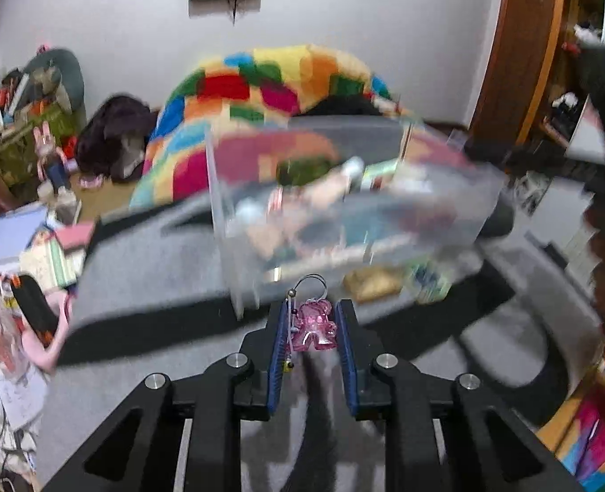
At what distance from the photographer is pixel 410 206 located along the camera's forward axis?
0.173 meters

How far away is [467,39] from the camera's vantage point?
1.439 m

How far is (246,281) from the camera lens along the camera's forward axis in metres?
0.167

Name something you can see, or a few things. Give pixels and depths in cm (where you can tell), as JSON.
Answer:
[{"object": "pink translucent bear keychain", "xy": [314, 325], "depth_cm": 11.3}, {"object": "clear plastic bin", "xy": [242, 238]}]

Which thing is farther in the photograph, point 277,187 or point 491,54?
point 491,54

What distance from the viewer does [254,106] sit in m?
0.695

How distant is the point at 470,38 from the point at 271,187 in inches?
96.35

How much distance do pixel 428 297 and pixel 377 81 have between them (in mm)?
1016

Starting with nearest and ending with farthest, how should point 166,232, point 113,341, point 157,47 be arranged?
point 113,341 < point 166,232 < point 157,47

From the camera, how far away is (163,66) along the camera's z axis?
121.6 cm

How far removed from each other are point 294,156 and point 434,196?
16.3 cm

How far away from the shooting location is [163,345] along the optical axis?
156 millimetres

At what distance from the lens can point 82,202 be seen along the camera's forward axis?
66.7 cm

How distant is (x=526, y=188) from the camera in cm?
115.0

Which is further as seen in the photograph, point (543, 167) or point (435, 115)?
point (435, 115)

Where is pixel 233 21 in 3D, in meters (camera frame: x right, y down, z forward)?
(-0.420, -1.300, 1.149)

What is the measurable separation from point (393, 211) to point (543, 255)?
0.807 feet

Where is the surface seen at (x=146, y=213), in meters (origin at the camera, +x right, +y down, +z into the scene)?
(-0.173, -0.035, 0.265)
